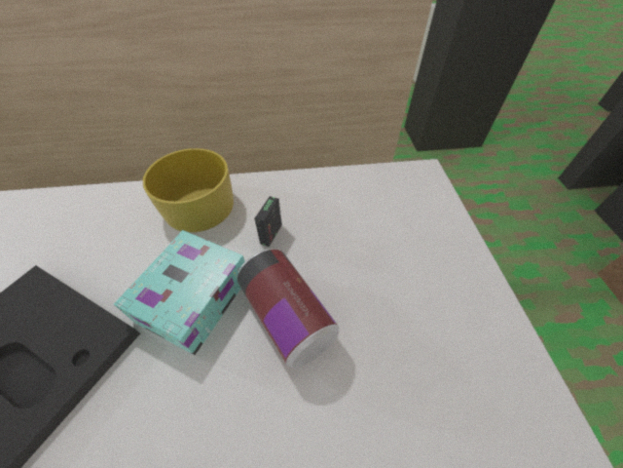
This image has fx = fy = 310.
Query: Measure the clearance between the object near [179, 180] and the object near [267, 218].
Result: approximately 6.6 cm
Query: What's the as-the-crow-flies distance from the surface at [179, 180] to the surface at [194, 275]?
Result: approximately 21.3 cm
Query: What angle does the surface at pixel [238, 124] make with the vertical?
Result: approximately 0 deg
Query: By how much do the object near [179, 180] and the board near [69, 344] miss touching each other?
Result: approximately 13.5 cm
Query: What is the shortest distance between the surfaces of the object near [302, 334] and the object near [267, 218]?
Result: approximately 4.2 cm
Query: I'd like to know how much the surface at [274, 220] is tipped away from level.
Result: approximately 90 deg
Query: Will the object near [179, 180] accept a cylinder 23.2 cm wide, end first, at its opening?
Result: nope
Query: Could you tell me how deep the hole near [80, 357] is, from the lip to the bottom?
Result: approximately 0.7 cm
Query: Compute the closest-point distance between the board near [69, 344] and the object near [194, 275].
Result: approximately 0.6 cm
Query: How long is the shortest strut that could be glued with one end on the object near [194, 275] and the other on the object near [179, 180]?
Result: approximately 3.1 cm
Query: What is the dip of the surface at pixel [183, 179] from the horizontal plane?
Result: approximately 83 deg
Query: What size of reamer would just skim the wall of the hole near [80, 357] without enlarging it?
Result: approximately 1.8 cm
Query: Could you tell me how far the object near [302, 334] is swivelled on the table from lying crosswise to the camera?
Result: approximately 56 deg
